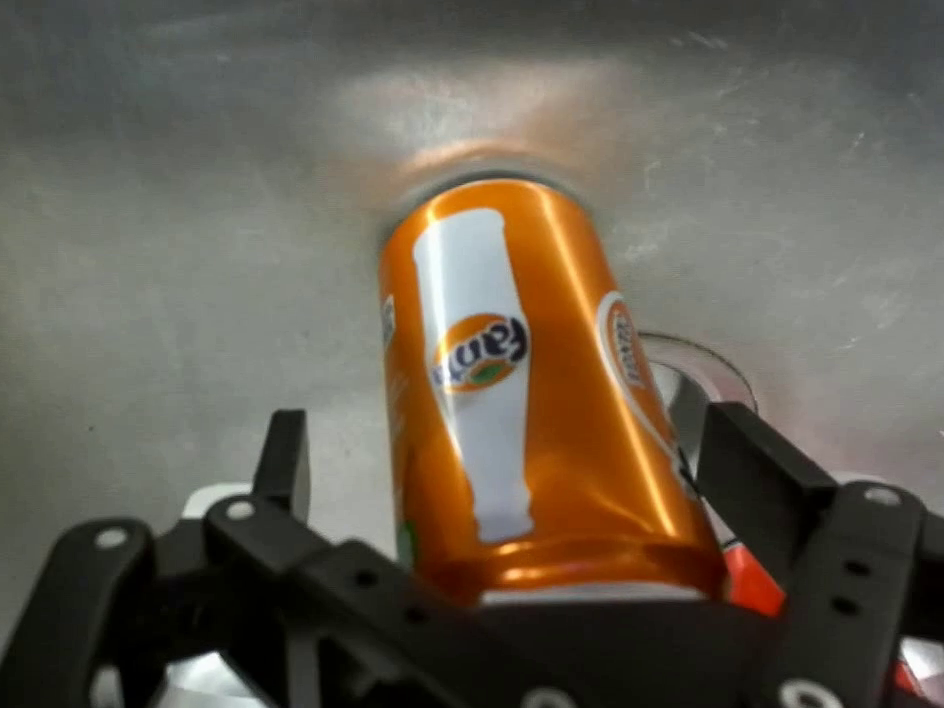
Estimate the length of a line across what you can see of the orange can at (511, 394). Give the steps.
Actual size ≈ 5.3 cm
Endpoints: (388, 405), (653, 383)
Size in the image = √((653 − 388)² + (405 − 383)²) = 266 px
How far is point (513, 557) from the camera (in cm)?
12.0
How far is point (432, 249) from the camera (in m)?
0.161
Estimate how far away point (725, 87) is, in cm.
15.7
